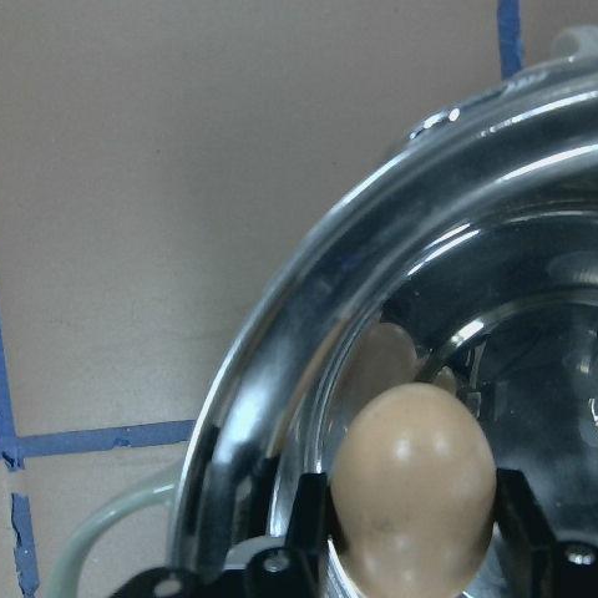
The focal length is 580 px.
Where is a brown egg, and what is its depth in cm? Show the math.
Location: (412, 476)
Edge pixels: (332, 490), (493, 490)
Span in the image = 493 - 332 = 161 px
Actual span ≈ 4.0 cm
Depth = focal length * actual span / span in the image = 580 * 4.0 / 161 = 14.4 cm
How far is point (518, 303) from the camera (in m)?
0.214
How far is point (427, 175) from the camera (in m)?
0.143
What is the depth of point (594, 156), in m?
0.152
